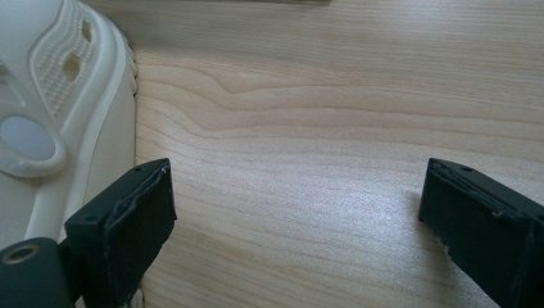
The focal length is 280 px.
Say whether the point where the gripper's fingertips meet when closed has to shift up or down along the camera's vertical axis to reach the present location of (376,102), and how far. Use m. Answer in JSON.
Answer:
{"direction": "up", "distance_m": 0.031}

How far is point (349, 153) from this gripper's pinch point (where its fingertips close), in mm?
27

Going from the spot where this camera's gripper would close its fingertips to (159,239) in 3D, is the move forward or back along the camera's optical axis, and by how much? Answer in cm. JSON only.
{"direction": "back", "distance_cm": 3.1}

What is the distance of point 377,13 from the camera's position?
0.507 ft

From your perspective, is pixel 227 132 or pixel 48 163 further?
pixel 227 132

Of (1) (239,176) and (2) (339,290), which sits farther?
(1) (239,176)

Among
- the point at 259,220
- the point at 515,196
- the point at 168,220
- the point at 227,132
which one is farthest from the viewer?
the point at 227,132

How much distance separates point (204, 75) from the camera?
16.3 cm

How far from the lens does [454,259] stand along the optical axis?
7.6 centimetres

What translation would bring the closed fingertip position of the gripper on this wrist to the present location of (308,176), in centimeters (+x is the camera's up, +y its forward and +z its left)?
(-0.3, 0.8, -0.7)

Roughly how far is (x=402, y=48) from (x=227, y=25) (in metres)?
0.106

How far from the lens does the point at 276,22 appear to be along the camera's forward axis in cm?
17.0

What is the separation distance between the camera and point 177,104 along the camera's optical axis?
157 millimetres

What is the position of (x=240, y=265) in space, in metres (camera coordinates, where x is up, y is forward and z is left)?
(-0.044, 0.110, 0.012)

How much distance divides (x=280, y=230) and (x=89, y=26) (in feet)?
0.510

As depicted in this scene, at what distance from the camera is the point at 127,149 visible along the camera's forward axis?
0.463 ft

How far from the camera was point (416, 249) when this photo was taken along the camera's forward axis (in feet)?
0.324

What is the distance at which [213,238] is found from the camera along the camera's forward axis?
0.117 meters

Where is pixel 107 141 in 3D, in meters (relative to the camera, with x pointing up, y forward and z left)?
(0.005, 0.126, 0.074)

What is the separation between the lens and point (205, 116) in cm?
14.9

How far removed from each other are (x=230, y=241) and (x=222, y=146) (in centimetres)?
4.6

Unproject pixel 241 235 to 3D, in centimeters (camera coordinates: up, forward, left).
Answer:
(-3.4, 11.5, 1.2)

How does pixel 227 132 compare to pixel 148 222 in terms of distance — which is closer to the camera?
pixel 148 222

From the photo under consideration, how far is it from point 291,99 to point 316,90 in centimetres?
1.3

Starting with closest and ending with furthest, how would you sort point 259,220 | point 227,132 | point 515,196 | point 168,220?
point 515,196 → point 168,220 → point 259,220 → point 227,132

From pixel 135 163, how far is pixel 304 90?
9.5 cm

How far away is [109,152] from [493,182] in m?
0.140
